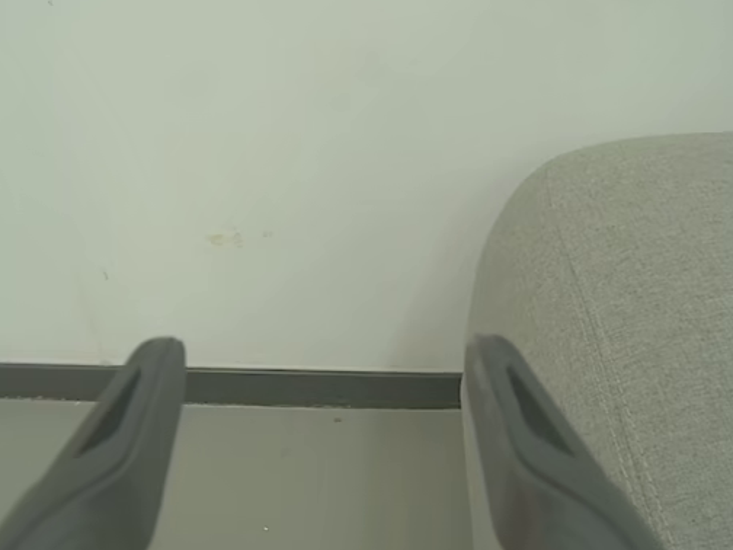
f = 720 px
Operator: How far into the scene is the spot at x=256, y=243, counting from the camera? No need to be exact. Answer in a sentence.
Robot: From where the picture was taken, the spot at x=256, y=243 is about 0.68 m away.
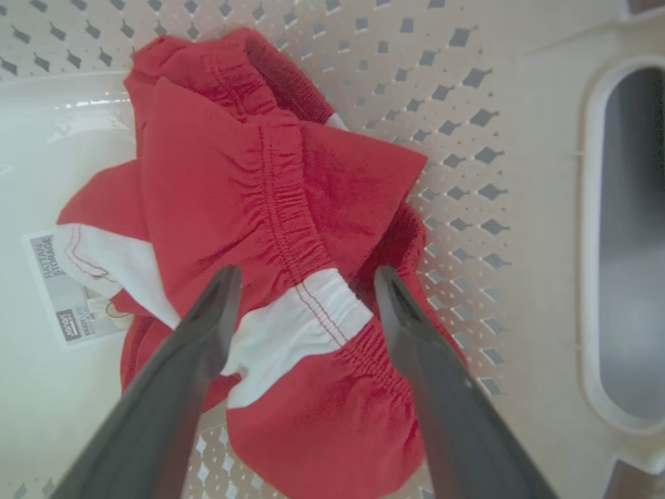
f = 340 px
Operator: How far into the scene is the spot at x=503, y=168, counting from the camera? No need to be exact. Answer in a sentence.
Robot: From where the picture was taken, the spot at x=503, y=168 is about 0.13 m away.
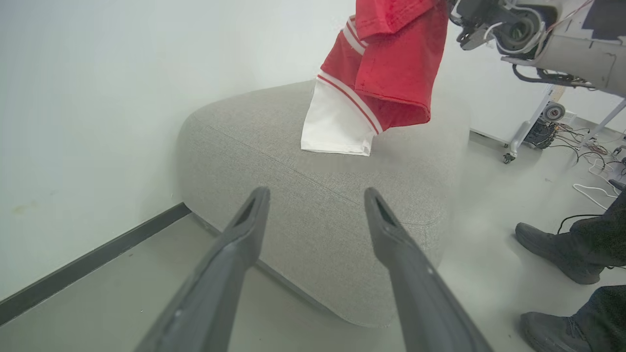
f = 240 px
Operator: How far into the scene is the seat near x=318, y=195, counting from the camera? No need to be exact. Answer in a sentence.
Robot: From where the picture was taken, the seat near x=318, y=195 is about 0.37 m away.
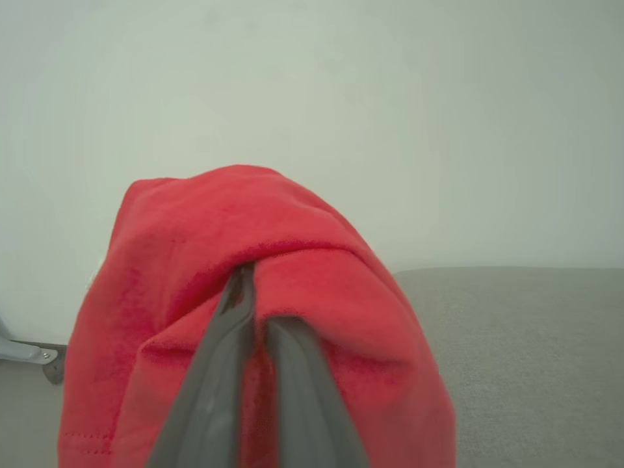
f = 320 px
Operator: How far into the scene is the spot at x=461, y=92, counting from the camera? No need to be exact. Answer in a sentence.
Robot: From where the picture was taken, the spot at x=461, y=92 is about 0.46 m away.
